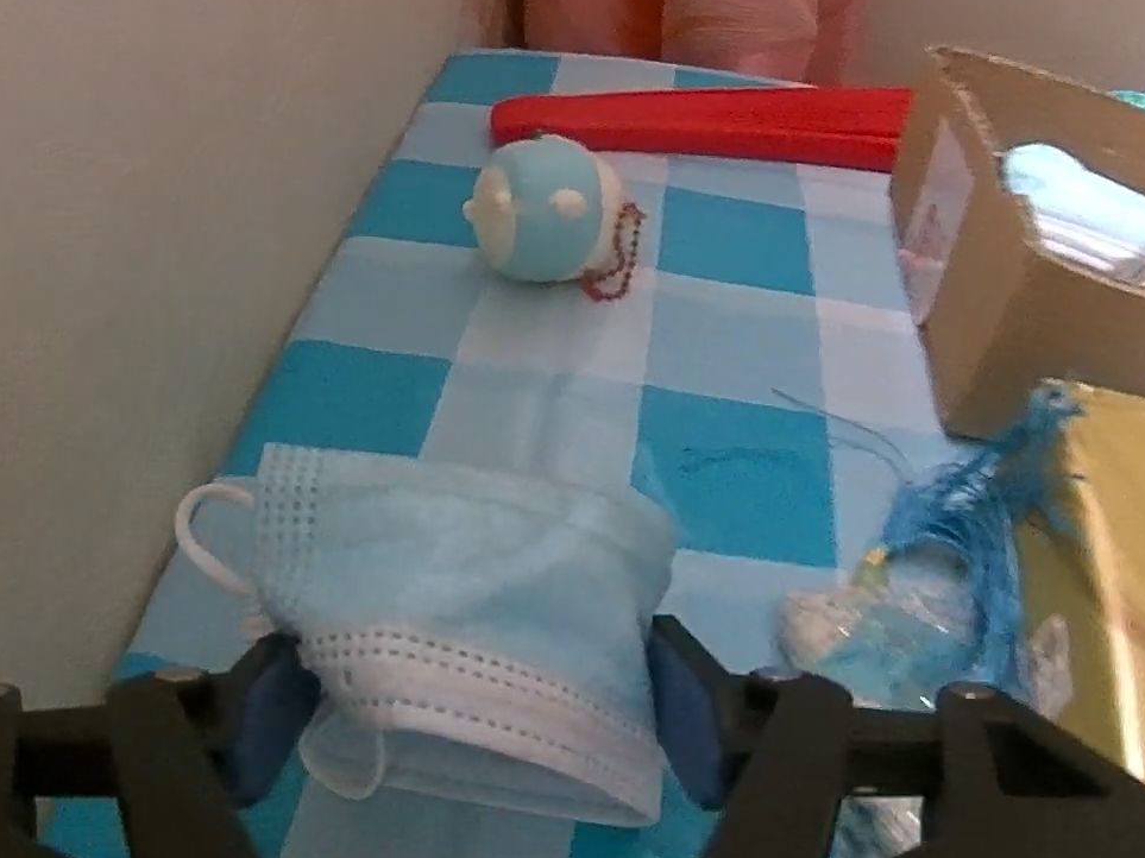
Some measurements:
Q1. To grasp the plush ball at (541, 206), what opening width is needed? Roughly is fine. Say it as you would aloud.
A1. Four centimetres

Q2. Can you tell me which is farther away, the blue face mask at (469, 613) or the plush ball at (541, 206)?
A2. The plush ball

